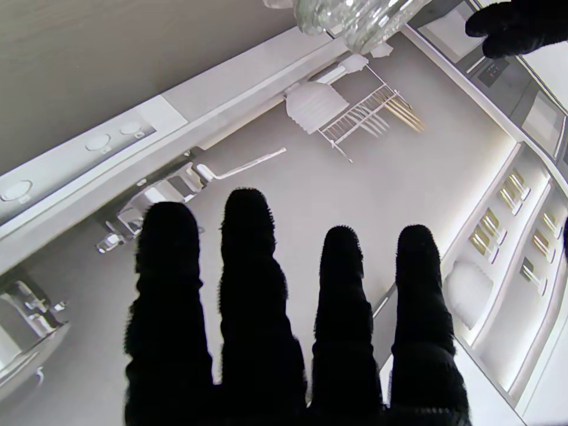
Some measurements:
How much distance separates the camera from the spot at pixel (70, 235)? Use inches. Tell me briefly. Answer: Estimated at 16.1 inches.
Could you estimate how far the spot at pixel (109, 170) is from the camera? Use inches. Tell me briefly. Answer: About 17.3 inches.
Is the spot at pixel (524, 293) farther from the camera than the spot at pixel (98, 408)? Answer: yes
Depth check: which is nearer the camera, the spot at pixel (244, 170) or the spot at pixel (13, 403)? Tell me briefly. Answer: Looks like the spot at pixel (13, 403).
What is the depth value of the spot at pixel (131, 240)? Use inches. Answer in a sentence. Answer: The camera is 16.5 inches from the spot at pixel (131, 240).
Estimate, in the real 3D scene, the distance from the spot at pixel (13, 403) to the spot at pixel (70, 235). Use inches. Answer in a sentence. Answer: It's about 6.9 inches.
